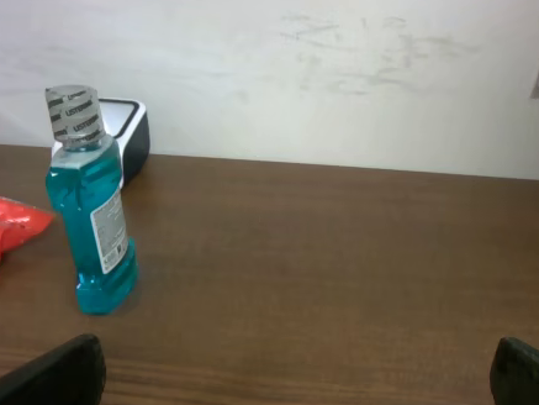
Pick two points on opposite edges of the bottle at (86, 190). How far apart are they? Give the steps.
Actual span: about 17.7 cm
Edge pixels: (69, 86), (106, 312)
Span in the image = sqrt((106 - 69)^2 + (312 - 86)^2) = 229 px
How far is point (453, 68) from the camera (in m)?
0.563
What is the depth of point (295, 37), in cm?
54.8
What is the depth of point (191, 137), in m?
0.622
